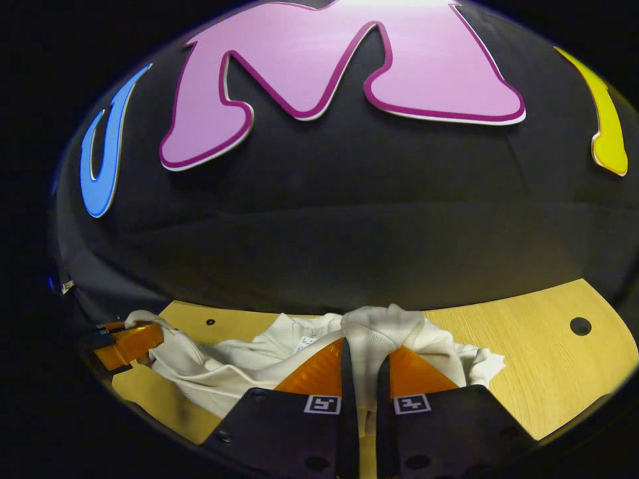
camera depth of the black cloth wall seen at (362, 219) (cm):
20.9
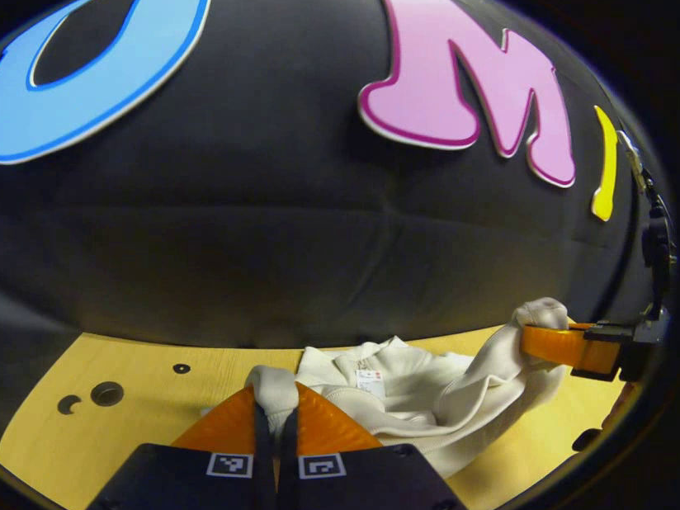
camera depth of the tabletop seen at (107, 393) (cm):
20.1
